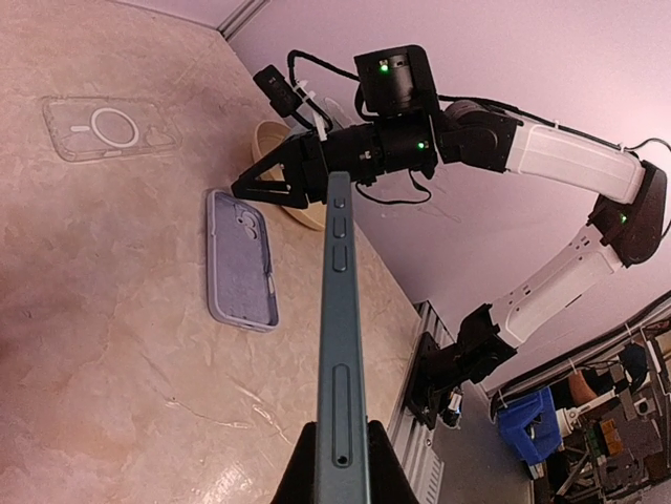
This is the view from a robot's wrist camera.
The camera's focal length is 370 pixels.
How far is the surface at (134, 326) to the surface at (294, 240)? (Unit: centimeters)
26.1 cm.
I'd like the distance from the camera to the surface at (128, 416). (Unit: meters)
0.195 m.
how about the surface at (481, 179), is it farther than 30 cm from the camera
Yes.
